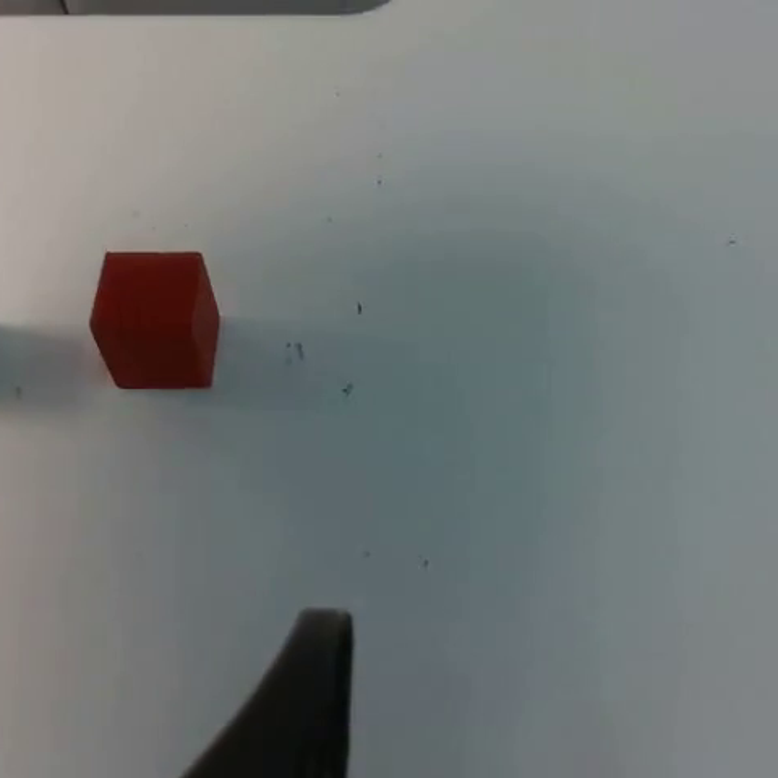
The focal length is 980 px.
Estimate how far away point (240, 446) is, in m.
0.496
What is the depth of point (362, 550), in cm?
46.0
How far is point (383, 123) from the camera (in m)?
0.632
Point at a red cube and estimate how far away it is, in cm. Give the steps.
Position in the image: (156, 315)
Endpoints: (155, 253), (155, 388)
Size in the image = 388 - 253 = 135 px
True size ≈ 6.9 cm
Distance = focal length * true size / size in the image = 980 * 6.9 / 135 = 50.1 cm
